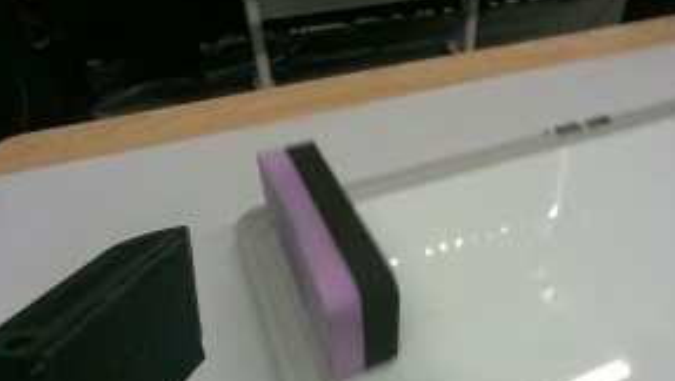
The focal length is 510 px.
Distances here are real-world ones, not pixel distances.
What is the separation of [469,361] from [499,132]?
0.198 meters

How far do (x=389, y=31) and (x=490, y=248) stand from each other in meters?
2.166

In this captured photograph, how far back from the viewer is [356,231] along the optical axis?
197 millimetres

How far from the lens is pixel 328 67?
2039 millimetres

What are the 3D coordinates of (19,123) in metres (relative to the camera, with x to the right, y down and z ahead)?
(-0.758, -0.157, 1.337)

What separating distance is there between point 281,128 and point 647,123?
261 millimetres

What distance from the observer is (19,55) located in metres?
1.282

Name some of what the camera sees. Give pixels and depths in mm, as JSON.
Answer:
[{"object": "eraser", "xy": [328, 259], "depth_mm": 186}]

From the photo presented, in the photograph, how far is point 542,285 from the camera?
23.3 cm

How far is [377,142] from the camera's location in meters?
0.359

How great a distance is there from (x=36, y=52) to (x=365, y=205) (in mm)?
1402

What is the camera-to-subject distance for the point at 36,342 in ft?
0.197

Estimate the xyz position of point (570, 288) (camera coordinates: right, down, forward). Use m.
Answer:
(0.111, 0.046, 0.229)

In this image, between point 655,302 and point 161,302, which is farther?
point 655,302

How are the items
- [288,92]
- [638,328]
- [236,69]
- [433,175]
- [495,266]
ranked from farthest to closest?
[236,69]
[288,92]
[433,175]
[495,266]
[638,328]

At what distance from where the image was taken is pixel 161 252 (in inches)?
3.20

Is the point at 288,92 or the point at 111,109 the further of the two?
the point at 111,109

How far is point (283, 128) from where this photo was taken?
0.386m
